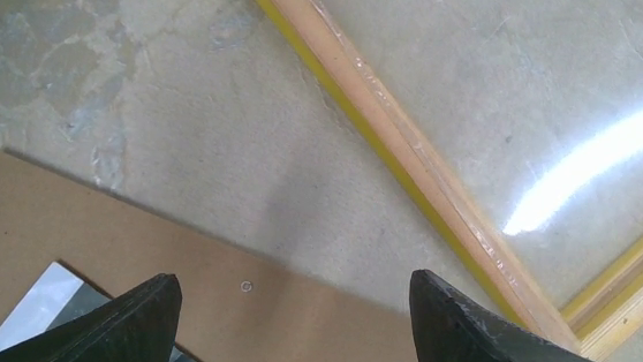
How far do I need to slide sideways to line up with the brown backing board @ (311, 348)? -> 0.4 cm right
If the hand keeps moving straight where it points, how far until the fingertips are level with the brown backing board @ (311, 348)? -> 1.5 cm
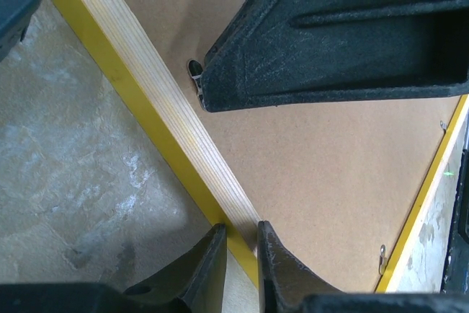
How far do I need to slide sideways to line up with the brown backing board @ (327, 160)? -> 5.4 cm right
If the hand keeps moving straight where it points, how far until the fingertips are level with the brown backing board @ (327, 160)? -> 6.8 cm
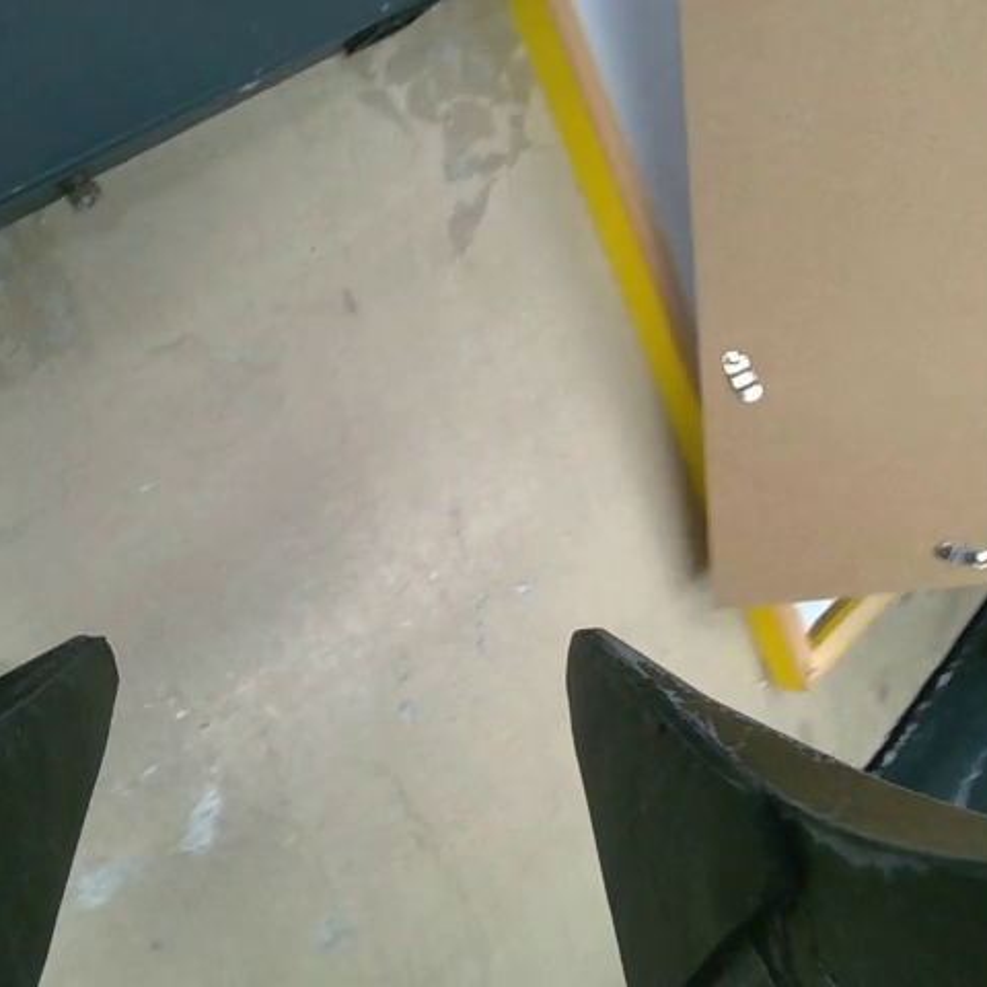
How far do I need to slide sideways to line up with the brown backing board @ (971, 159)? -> 21.6 cm right
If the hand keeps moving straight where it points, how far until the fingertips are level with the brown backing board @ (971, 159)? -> 21.8 cm
